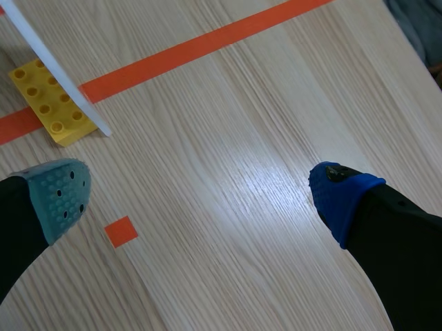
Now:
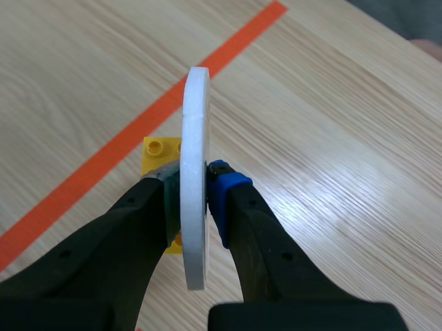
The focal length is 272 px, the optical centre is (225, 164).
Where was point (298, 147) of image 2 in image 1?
[300, 122]
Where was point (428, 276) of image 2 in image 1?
hidden
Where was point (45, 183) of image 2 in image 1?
[80, 74]
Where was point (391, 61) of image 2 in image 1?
[405, 79]
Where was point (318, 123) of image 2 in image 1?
[323, 108]
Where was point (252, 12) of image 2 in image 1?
out of view
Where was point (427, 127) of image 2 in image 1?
[410, 145]
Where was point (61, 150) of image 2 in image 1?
[101, 51]
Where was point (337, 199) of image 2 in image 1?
hidden
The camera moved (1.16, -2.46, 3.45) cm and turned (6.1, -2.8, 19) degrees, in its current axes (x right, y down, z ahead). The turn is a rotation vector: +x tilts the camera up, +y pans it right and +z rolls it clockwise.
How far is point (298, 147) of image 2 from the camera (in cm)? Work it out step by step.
In image 1: (300, 122)
Lens distortion: small
Without the rotation = (300, 122) rotated by (-6.1, 2.8, -19) degrees = (300, 126)
Parallax in y = 126 - 147 = -21 px
Pixels from centre = 126 - 164 = -38 px
Depth = (focal length * move down - pixels from centre * move ahead) / parallax = (272 * (-2.46) - (-38) * 3.45) / (-21) = (-669.12 - (-131.1)) / (-21) = -538.02 / (-21) = 25.6 cm
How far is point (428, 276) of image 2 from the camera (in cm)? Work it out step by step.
In image 1: hidden, so can't triangulate
Depth ~ 22.3 cm
